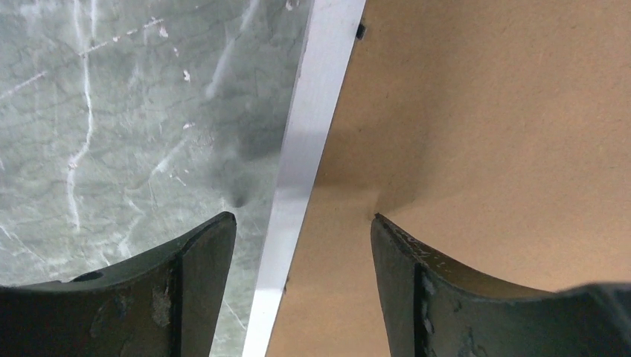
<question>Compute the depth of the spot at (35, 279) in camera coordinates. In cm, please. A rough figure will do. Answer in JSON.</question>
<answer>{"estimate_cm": 18}</answer>
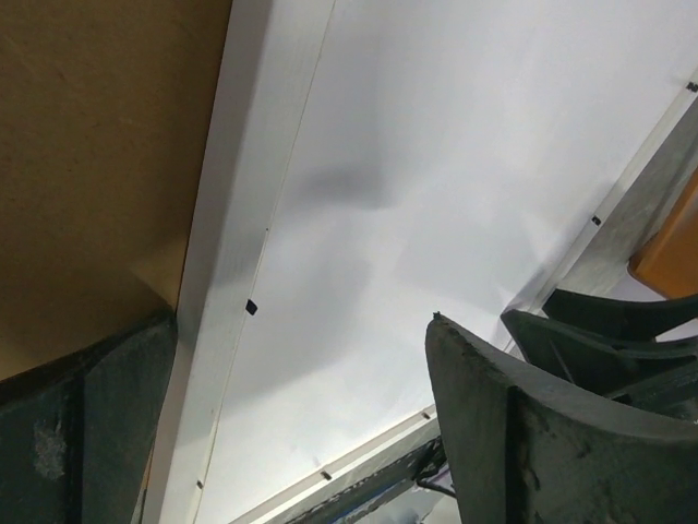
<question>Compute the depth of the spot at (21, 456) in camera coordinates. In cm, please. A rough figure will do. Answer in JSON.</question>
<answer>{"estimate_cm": 7}</answer>
